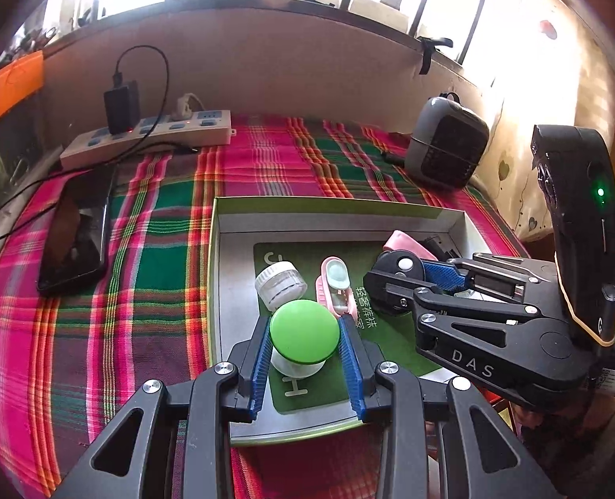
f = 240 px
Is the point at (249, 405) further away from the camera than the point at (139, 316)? No.
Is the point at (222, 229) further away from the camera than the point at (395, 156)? No.
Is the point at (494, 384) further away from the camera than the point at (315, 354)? No.
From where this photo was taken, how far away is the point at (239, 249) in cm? 17.3
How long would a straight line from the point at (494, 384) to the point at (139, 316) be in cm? 18.8
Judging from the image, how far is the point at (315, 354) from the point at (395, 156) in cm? 33.6
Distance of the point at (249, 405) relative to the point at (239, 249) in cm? 12.2
